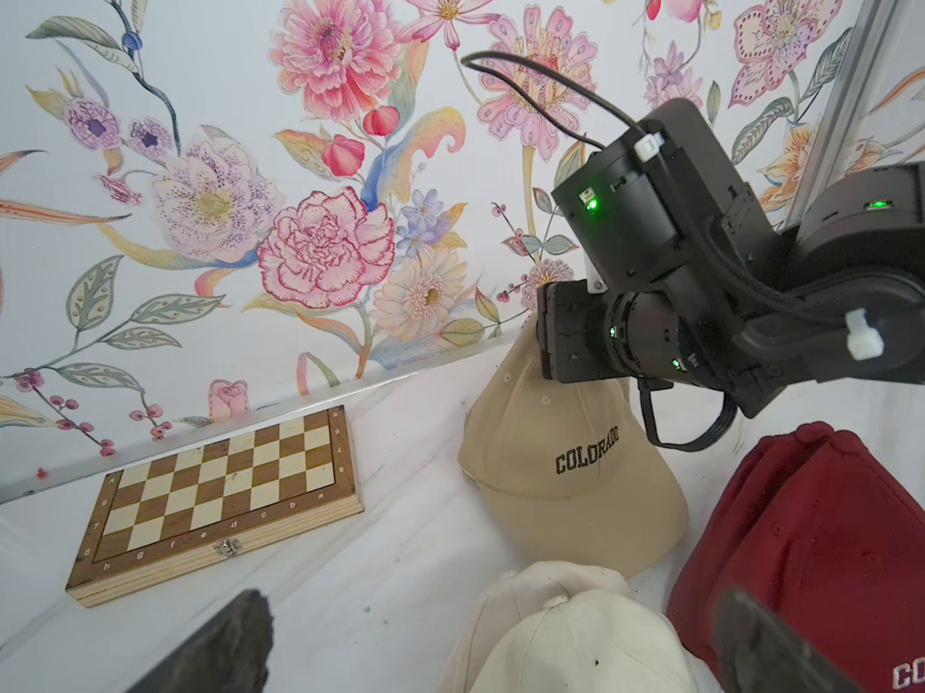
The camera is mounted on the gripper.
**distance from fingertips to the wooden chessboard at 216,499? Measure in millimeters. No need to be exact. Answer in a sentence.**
I'd put it at 426 mm.

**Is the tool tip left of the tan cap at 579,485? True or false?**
true

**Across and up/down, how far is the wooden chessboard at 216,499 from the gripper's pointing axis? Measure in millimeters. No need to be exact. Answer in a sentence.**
Move the gripper 261 mm left and 213 mm down.

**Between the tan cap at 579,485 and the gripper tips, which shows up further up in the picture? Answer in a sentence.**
The tan cap at 579,485 is further up in the picture.

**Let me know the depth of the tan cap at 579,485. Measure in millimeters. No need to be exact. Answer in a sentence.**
That's 424 mm.

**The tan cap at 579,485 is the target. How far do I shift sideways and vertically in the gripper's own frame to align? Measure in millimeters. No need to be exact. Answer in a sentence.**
The sideways and vertical offset from the gripper's axis to the tan cap at 579,485 is 79 mm right and 202 mm down.

